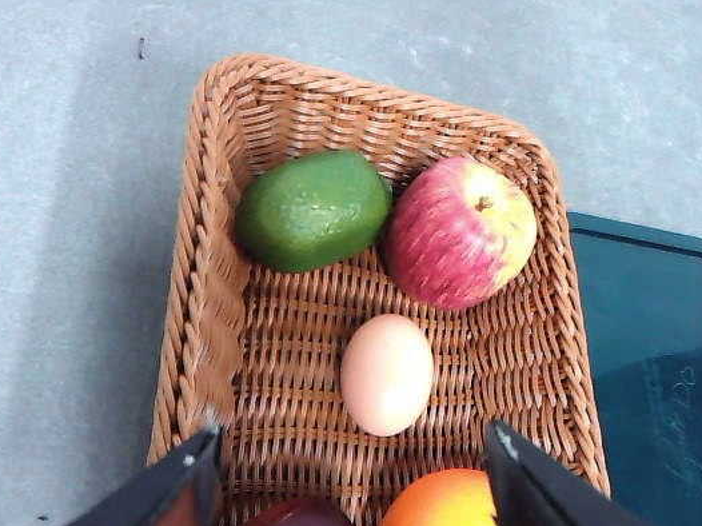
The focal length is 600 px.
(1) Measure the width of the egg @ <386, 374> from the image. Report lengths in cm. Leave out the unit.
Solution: 4.3
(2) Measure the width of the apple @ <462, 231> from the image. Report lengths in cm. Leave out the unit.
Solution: 6.9
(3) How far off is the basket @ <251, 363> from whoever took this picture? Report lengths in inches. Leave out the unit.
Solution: 11.5
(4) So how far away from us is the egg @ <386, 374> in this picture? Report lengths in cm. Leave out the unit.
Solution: 27.6
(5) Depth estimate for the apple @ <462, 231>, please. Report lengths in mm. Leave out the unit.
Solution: 279
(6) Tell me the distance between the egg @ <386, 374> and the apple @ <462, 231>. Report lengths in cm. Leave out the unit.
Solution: 7.4
